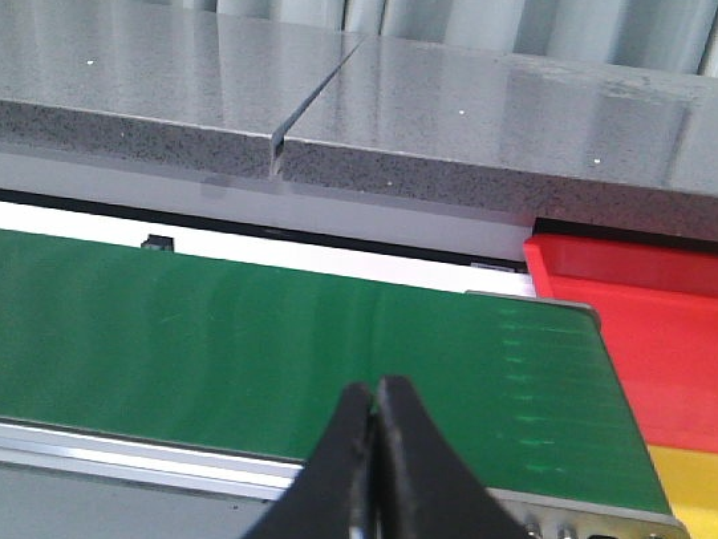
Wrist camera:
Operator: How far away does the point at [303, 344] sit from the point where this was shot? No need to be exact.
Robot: The point at [303, 344] sits about 13 inches away.
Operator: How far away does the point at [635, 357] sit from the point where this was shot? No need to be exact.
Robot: The point at [635, 357] sits about 18 inches away.
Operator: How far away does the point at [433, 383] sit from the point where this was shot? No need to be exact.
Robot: The point at [433, 383] sits about 12 inches away.
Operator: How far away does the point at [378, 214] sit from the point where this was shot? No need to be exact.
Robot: The point at [378, 214] sits about 22 inches away.
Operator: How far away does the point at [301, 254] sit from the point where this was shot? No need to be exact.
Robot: The point at [301, 254] sits about 22 inches away.
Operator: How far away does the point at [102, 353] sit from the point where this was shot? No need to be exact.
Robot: The point at [102, 353] sits about 12 inches away.
